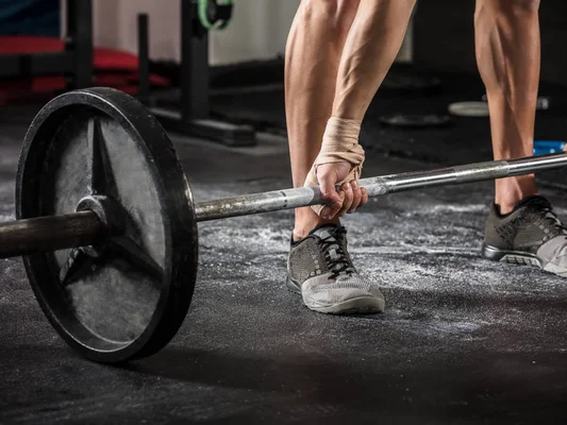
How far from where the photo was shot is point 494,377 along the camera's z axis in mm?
2217

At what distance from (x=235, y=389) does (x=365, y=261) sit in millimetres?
1075

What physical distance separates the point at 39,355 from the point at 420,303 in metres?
0.76

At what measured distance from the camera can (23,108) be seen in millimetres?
6520

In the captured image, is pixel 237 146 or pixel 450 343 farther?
pixel 237 146

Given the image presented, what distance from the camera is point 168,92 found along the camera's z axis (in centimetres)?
722

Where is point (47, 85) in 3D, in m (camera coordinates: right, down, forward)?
(-1.13, -0.61, 7.15)

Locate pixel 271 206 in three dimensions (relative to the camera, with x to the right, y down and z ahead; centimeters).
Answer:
(-2, -1, 235)

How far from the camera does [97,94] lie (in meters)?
2.21

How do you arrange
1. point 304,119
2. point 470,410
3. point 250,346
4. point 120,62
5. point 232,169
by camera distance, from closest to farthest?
point 470,410
point 250,346
point 304,119
point 232,169
point 120,62

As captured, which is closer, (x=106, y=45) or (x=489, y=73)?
(x=489, y=73)

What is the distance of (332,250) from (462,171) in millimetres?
298

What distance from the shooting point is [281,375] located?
2.23 metres

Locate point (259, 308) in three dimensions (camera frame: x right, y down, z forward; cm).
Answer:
(-4, 17, 271)

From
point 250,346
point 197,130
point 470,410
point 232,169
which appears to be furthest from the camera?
point 197,130

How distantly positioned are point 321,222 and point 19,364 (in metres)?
0.77

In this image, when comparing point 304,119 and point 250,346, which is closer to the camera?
point 250,346

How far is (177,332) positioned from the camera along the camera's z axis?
90.6 inches

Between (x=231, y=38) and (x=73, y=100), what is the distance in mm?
5487

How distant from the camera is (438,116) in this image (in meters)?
5.94

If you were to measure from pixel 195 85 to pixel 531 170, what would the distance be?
309 centimetres

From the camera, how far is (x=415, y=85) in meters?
6.95

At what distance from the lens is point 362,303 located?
2.65 metres
